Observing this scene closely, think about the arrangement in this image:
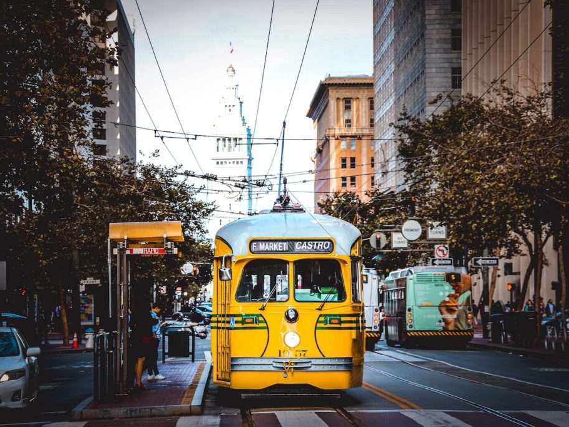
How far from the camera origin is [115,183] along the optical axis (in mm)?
46069

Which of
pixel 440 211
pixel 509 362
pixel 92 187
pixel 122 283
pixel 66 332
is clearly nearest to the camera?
pixel 122 283

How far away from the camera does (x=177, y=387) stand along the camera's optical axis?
773 inches

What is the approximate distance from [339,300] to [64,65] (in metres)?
7.07

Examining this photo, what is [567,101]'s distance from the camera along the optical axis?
117ft

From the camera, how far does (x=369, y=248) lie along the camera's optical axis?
231 feet

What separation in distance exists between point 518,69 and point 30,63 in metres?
46.1

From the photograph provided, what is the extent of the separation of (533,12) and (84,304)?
3450 cm

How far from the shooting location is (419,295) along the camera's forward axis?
123ft

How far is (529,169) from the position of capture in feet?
101

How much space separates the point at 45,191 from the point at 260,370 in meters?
7.48

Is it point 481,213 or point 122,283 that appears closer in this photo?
point 122,283

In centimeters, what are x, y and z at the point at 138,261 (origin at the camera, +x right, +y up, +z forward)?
(-773, -253, 5219)

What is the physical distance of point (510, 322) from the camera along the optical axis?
39020 mm

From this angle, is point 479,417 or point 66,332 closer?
point 479,417

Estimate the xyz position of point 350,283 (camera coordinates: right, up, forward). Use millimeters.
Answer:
(1109, -1176, 16495)

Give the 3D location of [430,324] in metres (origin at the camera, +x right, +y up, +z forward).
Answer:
(5.55, -4.21, 37.57)

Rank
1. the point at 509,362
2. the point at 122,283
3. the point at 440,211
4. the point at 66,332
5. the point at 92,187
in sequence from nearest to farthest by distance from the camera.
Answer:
1. the point at 122,283
2. the point at 92,187
3. the point at 509,362
4. the point at 440,211
5. the point at 66,332

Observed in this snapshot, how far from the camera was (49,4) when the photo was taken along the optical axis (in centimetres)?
1849

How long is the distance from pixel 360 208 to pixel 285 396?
40966 mm

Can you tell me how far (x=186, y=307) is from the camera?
6797 centimetres

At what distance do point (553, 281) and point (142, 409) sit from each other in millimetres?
45084

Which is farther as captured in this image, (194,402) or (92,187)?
(92,187)
